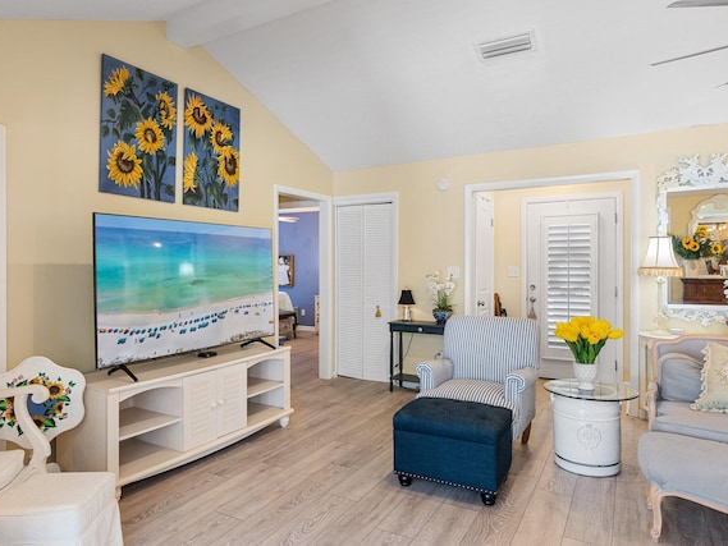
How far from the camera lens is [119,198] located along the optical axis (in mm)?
3192

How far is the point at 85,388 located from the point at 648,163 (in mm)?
4628

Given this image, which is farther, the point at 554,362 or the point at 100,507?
the point at 554,362

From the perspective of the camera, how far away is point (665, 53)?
11.1 feet

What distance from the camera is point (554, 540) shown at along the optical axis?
7.60ft

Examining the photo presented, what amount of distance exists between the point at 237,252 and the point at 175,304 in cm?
70

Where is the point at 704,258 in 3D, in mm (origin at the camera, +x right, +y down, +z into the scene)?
(2850, -118, 4006)

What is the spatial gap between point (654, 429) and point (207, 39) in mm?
3939

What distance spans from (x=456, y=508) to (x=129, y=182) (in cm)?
298

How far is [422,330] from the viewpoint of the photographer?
4.81 metres

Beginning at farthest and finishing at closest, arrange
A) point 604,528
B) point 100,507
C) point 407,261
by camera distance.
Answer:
point 407,261 > point 604,528 > point 100,507

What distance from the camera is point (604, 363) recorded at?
5252mm

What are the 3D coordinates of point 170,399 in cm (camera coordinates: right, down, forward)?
(-128, 84, 306)

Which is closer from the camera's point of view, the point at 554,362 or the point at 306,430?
the point at 306,430

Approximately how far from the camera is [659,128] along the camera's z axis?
406 centimetres

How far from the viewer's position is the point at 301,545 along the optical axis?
2.25 m

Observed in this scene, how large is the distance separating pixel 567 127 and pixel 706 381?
2.40 meters

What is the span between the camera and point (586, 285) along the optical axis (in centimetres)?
525

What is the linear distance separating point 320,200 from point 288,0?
264 cm

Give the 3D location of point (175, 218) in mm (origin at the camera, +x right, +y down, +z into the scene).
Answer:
(-1458, -426, 3578)

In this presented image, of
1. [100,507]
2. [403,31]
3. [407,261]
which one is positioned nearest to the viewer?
[100,507]

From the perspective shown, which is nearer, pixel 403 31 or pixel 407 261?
pixel 403 31

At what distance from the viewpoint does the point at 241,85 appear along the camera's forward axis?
4238 mm
